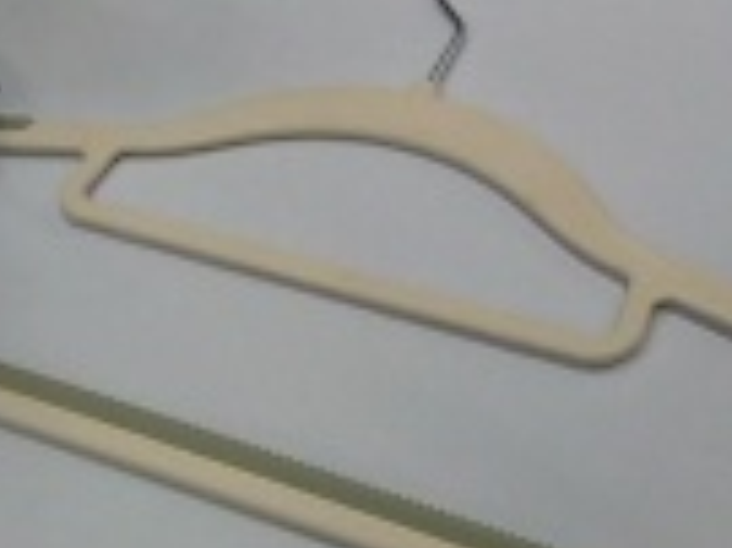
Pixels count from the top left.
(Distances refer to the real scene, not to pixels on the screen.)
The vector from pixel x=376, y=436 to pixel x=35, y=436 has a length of 7.4 cm.
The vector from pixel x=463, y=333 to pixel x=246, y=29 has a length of 13.6 cm.
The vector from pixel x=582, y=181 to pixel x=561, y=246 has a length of 2.2 cm.
